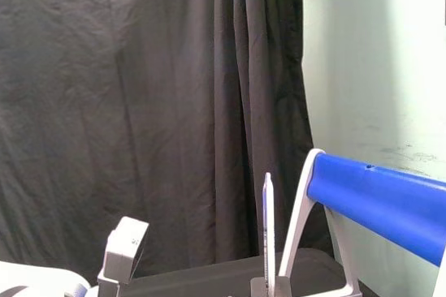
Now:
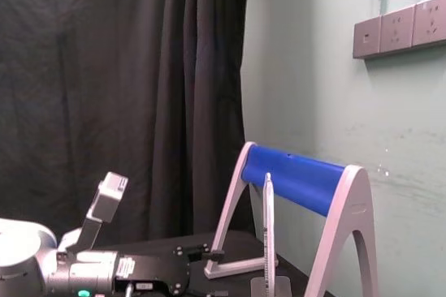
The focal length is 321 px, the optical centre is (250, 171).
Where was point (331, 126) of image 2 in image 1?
[419, 115]
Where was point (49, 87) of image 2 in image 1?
[112, 105]
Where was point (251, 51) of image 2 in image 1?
[313, 39]
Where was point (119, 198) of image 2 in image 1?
[130, 255]
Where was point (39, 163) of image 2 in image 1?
[109, 181]
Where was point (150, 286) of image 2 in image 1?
out of view
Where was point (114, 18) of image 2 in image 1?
[166, 26]
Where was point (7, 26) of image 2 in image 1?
[73, 52]
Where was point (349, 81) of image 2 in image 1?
[441, 56]
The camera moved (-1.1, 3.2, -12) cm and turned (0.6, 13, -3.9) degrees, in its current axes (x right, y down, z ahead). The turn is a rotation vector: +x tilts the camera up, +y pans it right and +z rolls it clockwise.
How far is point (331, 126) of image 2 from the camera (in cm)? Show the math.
In image 1: (419, 115)
Lens distortion: small
Corrected for the turn = (419, 115) rotated by (-0.6, -13, 3.9) degrees = (337, 131)
Disparity in x = 337 - 331 = 6 px, too small to triangulate
Depth ~ 96.2 cm
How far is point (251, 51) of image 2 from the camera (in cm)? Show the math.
In image 1: (313, 39)
Lens distortion: small
Corrected for the turn = (313, 39) rotated by (-0.6, -13, 3.9) degrees = (248, 48)
Disparity in x = 248 - 251 = -3 px, too small to triangulate
Depth ~ 137.1 cm
